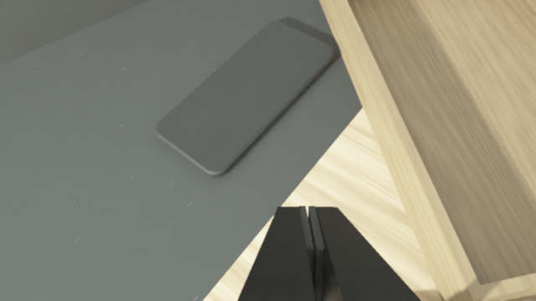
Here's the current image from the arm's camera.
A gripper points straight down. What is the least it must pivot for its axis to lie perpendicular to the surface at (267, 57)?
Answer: about 0°
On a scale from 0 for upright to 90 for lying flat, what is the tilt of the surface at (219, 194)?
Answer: about 90°
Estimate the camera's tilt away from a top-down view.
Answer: about 32°
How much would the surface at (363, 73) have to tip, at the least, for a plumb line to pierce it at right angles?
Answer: about 90°
